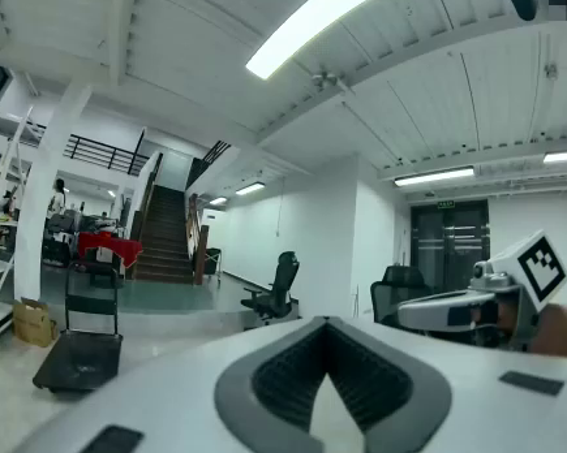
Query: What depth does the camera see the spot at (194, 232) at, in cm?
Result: 512.6 centimetres
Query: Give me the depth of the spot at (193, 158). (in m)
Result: 8.932 metres
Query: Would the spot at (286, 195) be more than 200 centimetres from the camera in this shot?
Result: Yes
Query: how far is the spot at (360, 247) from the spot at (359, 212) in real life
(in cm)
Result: 52.5 centimetres
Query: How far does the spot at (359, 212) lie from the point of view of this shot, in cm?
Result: 272.4 centimetres
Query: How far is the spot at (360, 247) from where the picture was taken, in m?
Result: 2.705 metres
